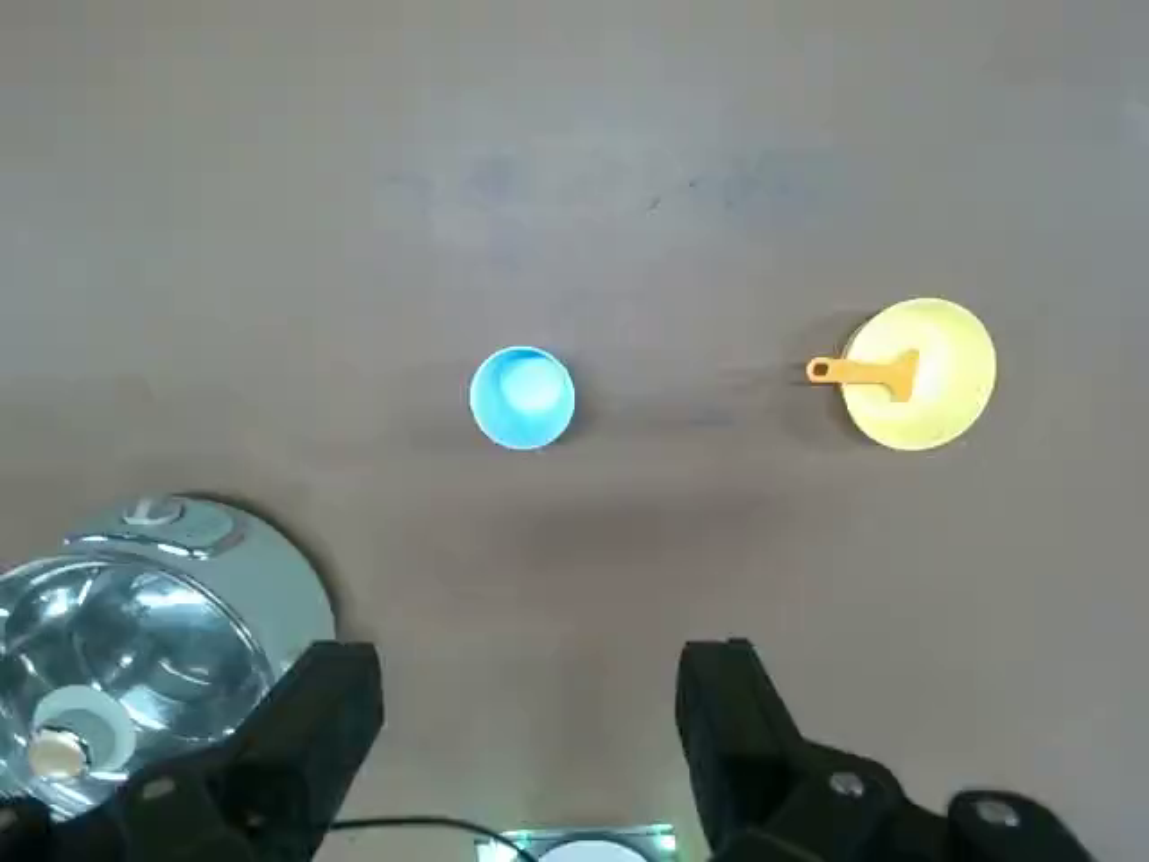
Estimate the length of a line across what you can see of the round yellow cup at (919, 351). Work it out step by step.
Physical size ≈ 11.9 cm
Endpoints: (919, 299), (919, 449)
Apparent size = 449 − 299 = 150 px
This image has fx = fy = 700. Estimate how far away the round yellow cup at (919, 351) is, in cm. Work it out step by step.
Depth = focal length × physical size / apparent size = 700 × 11.9 / 150 = 55.5 cm
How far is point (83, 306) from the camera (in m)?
0.58
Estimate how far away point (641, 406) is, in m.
0.59
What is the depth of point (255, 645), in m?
0.50
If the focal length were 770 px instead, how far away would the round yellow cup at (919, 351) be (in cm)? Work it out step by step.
Depth = focal length × physical size / apparent size = 770 × 11.9 / 150 = 61.1 cm
